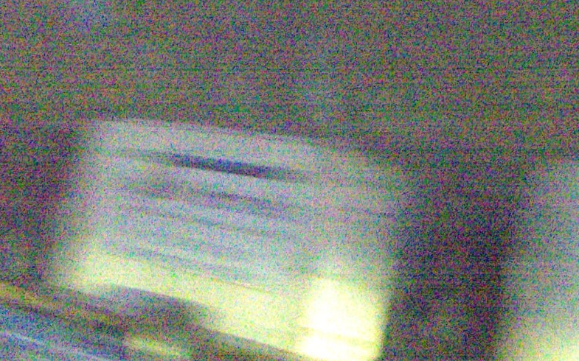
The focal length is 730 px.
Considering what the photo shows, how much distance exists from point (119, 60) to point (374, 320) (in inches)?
212

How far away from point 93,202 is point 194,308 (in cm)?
171

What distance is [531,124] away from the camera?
757cm

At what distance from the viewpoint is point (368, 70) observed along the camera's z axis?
27.8ft

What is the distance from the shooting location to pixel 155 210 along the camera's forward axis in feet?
23.5

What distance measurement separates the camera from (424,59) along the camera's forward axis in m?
8.12

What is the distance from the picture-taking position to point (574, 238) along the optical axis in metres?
5.44

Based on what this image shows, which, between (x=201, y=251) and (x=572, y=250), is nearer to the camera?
(x=572, y=250)

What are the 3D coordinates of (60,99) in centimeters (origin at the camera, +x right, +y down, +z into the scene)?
(-332, -113, 1056)

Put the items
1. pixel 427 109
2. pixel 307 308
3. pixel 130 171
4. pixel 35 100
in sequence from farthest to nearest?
1. pixel 35 100
2. pixel 427 109
3. pixel 130 171
4. pixel 307 308

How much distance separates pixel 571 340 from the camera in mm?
5333

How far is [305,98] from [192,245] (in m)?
2.64

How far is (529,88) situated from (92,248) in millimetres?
4803

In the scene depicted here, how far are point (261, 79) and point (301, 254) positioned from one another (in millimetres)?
3332

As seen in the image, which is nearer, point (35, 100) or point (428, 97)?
point (428, 97)

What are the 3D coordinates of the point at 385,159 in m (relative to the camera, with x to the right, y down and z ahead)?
(0.88, -0.18, 6.68)

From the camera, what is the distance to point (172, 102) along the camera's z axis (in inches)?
378

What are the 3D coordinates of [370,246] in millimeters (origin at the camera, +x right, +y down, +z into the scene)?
(735, 582, 6621)

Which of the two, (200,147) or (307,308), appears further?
(200,147)

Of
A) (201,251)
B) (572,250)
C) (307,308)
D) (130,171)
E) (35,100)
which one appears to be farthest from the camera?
(35,100)

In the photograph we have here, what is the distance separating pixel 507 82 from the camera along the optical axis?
772cm

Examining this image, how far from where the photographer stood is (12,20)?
11.2m

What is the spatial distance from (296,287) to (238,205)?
962 millimetres
